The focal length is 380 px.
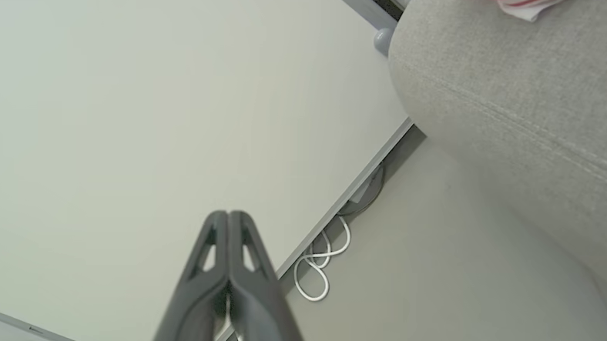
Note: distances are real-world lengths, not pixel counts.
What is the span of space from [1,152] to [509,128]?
30.74 inches

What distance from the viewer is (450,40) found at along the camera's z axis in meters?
0.35

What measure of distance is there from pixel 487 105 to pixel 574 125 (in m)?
0.07

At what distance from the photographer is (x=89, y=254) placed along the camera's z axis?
0.76m

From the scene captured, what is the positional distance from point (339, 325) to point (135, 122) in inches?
22.54

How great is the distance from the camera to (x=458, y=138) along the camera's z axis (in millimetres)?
363

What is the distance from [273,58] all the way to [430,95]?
15.36 inches

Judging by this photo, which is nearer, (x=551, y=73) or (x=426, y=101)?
(x=551, y=73)

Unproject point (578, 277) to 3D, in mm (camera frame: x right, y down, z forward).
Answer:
(339, 135, 518)

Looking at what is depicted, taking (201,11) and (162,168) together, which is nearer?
(201,11)

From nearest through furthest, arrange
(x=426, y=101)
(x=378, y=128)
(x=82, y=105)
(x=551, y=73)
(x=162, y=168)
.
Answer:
(x=551, y=73), (x=426, y=101), (x=82, y=105), (x=162, y=168), (x=378, y=128)

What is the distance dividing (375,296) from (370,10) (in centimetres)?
52.7

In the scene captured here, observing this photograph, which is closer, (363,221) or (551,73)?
(551,73)

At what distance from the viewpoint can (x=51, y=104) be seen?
621mm

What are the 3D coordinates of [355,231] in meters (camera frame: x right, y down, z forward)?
(0.114, 0.141, 0.892)

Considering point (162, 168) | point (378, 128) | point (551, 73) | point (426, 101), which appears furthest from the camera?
point (378, 128)

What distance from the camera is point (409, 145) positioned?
912 mm

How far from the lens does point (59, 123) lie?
637 mm

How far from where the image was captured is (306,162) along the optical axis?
2.650 ft

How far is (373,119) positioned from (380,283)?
0.33 metres

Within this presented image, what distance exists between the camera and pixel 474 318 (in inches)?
22.99

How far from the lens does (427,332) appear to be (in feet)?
2.06

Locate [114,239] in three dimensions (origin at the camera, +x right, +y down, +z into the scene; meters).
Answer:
(-0.410, 0.150, 0.757)
